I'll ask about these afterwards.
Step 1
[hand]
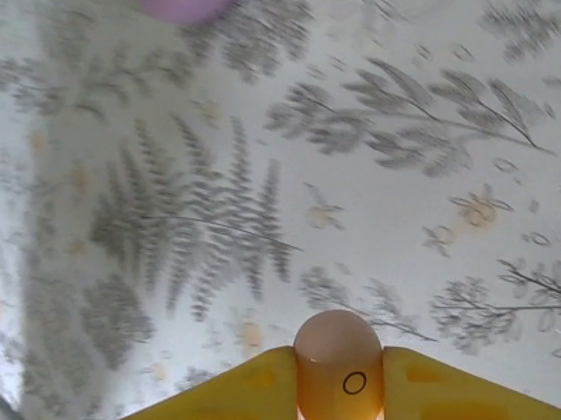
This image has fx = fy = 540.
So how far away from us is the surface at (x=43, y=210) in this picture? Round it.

Looks like 0.37 meters.

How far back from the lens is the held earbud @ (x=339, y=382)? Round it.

Somewhere near 0.09 meters.

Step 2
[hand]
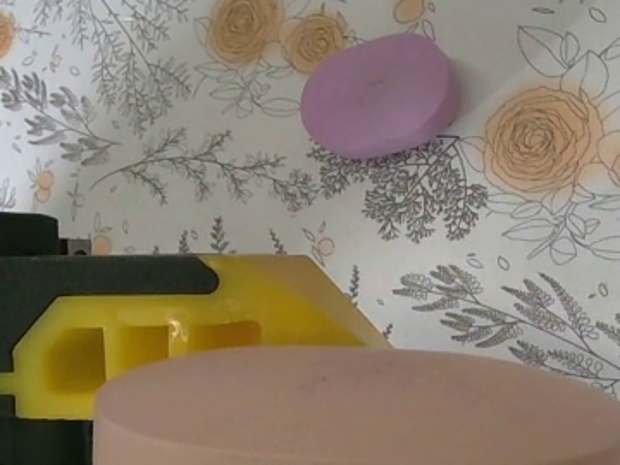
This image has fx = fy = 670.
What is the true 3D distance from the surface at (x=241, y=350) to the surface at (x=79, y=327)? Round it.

Around 0.03 meters.

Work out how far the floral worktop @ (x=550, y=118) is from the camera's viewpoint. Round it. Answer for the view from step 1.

0.14 meters, roughly.

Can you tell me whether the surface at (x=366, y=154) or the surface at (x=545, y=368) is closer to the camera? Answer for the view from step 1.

Should be the surface at (x=545, y=368).

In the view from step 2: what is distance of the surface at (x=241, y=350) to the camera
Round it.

It's about 0.09 meters away.

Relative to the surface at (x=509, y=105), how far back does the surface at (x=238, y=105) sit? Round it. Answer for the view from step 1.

by 0.08 meters

